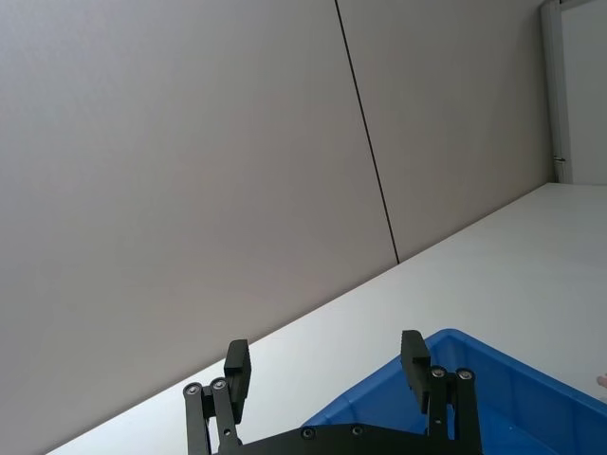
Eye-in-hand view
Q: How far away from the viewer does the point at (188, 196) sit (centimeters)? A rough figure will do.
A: 48cm.
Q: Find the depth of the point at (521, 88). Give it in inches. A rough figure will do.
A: 28in.
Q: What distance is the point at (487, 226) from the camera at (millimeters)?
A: 688mm.
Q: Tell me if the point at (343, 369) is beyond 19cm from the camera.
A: Yes.
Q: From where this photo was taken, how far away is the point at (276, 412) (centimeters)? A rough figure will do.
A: 41cm.
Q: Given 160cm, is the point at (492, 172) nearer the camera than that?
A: Yes.
